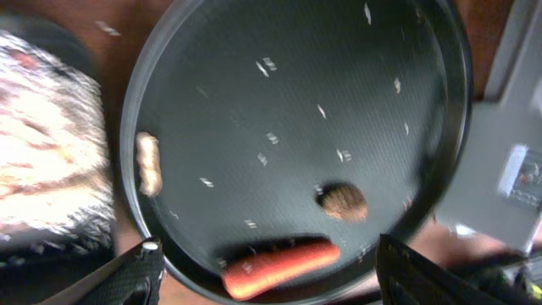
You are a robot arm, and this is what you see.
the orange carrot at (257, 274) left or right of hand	Left
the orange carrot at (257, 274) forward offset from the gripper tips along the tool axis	112 millimetres
